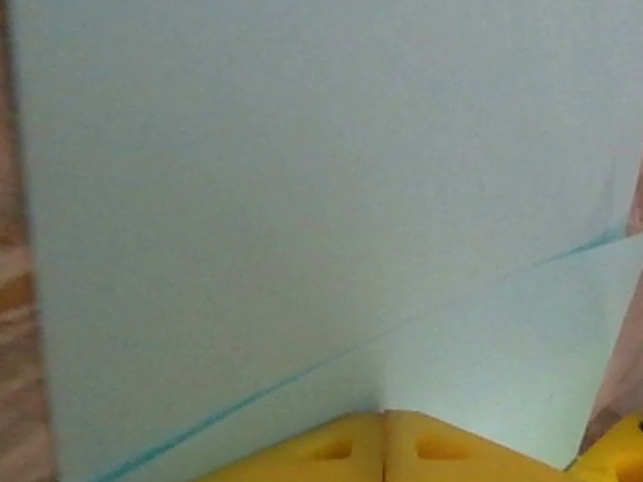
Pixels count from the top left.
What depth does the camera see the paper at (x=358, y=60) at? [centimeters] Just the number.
7.2

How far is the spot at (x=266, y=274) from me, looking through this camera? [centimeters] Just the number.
7.3

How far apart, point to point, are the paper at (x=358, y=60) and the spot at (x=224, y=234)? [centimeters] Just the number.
2.1

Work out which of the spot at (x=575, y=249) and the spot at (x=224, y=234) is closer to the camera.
spot at (x=224, y=234)

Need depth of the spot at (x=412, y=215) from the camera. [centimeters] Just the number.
8.7

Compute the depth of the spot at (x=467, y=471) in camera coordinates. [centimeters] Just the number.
7.6

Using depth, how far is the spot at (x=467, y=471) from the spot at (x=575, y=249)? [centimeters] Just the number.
5.8

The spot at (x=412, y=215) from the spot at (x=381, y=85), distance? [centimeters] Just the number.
1.8

